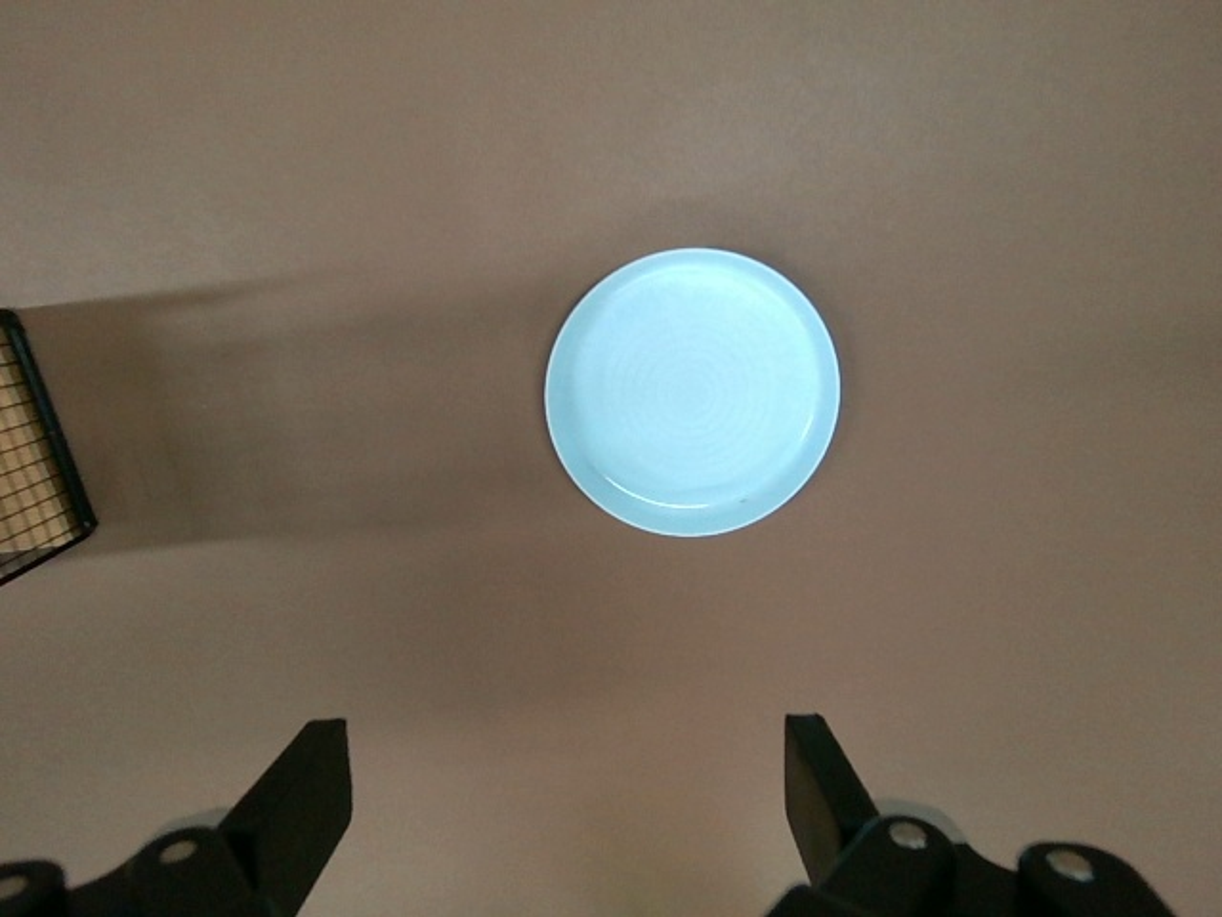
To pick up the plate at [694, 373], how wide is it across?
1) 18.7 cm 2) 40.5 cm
1)
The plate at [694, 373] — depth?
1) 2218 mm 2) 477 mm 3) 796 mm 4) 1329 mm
2)
